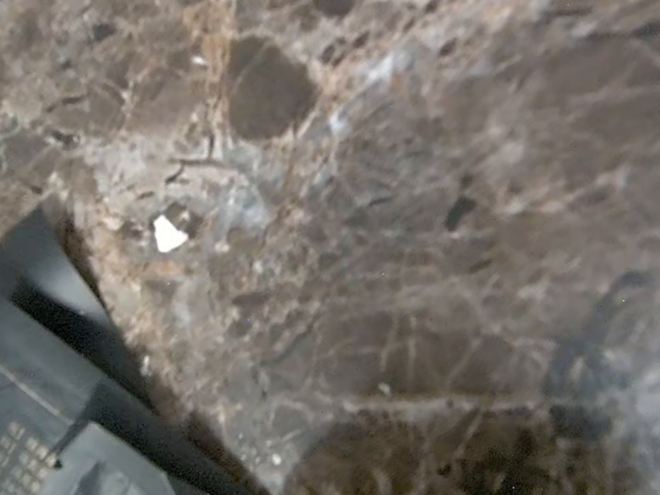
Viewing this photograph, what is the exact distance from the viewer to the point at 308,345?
0.096 metres

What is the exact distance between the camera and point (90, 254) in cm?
10.7

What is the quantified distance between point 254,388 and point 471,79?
5.9 centimetres

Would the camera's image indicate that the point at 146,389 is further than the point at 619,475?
Yes

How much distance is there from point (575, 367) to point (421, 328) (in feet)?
0.072

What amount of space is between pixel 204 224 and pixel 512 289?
5.2 centimetres

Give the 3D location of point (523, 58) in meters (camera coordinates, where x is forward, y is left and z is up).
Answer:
(0.085, -0.027, 0.025)

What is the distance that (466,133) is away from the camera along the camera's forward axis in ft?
0.287

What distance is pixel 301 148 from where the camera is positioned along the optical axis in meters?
0.094

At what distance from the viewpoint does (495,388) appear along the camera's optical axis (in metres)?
0.089

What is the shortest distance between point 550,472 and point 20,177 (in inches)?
4.23

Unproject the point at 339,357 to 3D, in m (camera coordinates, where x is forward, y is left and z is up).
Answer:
(0.095, -0.001, -0.017)

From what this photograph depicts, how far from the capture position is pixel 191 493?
9.6 cm

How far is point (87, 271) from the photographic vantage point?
0.108 metres

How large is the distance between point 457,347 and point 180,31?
69mm

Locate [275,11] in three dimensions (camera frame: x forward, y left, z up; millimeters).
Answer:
(94, 10, 37)

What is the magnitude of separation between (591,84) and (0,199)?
0.359 feet

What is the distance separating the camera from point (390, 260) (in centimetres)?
9.2

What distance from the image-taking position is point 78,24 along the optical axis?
0.342ft
